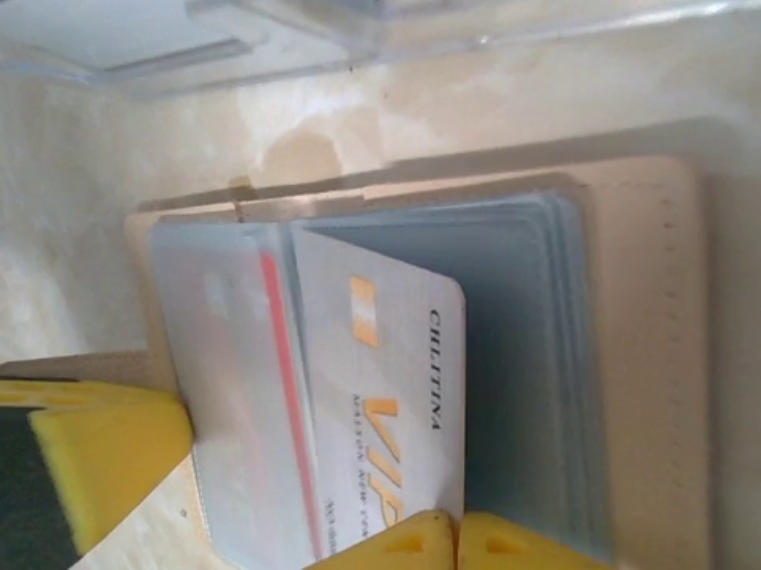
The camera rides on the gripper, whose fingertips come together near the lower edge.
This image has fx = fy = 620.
In a straight line, how far is the protruding VIP card at (384, 400) from the fingertips?
about 29 mm

